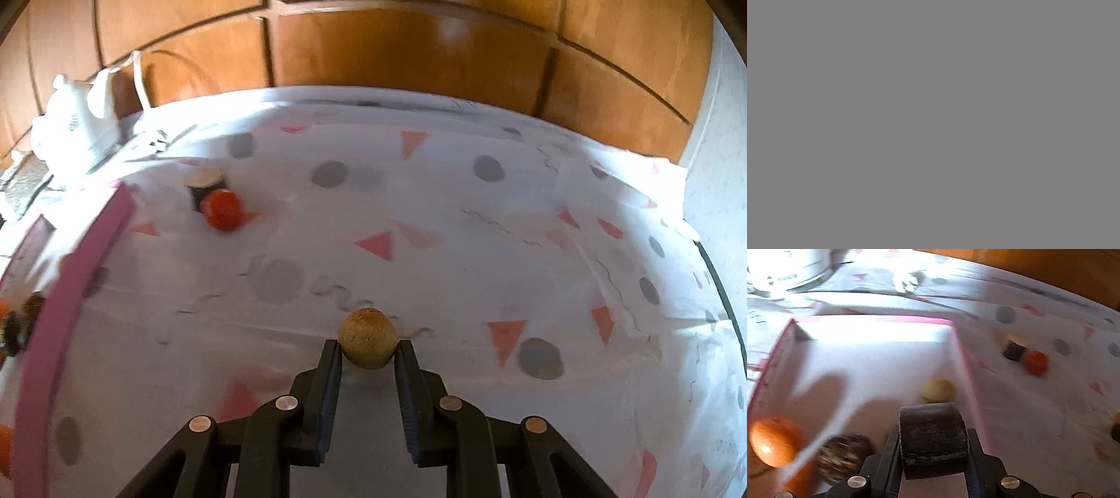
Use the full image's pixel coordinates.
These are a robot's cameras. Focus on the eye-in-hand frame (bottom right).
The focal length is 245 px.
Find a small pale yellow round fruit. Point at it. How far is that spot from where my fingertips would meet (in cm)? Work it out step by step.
Where the fingertips would meet: pixel (931, 433), depth ≈ 13.1 cm
Small pale yellow round fruit: pixel (937, 390), depth ≈ 21.1 cm
Forward = object depth - fingertip depth = 21.1 - 13.1 = 8.0 cm
Right of the fingertips ≈ 0.5 cm
Down from the fingertips ≈ -1.7 cm
Total distance = √(forward² + right² + down²) = √(8.0² + 0.5² + (-1.7)²) = 8.2 cm
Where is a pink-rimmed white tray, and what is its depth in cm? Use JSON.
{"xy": [870, 321], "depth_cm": 25.9}
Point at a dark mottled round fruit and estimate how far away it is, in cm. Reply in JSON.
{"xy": [842, 454], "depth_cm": 15.0}
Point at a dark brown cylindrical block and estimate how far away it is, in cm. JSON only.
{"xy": [934, 440], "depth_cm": 9.9}
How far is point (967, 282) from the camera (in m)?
0.425
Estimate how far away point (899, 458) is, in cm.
9.6
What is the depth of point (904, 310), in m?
0.311
